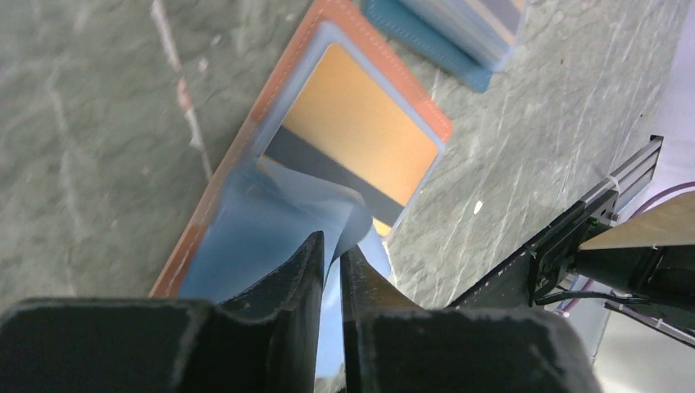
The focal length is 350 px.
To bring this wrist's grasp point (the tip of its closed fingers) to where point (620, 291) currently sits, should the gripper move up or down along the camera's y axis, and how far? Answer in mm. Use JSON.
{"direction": "down", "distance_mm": 77}

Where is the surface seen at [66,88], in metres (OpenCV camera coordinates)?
(-0.077, -0.030, 0.096)

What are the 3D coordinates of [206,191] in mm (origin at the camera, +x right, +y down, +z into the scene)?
(-51, -2, 128)

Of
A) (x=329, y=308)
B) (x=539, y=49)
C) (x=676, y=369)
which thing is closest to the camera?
(x=329, y=308)

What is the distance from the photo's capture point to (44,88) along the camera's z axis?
0.09m

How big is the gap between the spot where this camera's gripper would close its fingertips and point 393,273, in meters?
0.08

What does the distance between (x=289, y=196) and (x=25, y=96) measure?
8.5 cm

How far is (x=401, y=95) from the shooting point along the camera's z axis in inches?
6.62

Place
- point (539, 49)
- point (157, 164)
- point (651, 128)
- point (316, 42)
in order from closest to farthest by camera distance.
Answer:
point (157, 164) → point (316, 42) → point (539, 49) → point (651, 128)

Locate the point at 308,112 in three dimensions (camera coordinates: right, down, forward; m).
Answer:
(-0.015, -0.035, 0.142)

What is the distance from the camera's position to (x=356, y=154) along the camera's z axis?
0.530 ft

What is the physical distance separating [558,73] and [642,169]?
1.227 feet

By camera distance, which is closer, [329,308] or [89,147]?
[89,147]

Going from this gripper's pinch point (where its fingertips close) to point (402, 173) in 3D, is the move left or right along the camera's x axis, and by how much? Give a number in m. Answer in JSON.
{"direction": "right", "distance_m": 0.035}

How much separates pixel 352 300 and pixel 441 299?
0.20 m

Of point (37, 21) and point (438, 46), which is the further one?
point (438, 46)

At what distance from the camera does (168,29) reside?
106 mm

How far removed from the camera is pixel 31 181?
9.7 centimetres

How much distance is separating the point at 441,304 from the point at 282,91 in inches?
7.89

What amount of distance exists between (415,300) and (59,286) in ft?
0.63

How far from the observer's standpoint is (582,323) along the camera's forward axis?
0.58 meters

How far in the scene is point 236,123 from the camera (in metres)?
0.13

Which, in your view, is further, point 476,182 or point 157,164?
point 476,182

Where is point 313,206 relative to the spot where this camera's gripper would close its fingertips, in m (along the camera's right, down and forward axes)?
(-0.008, -0.014, 0.002)

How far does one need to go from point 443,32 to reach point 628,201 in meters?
0.52

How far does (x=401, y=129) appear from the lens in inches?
6.88

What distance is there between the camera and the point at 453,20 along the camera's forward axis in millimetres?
161
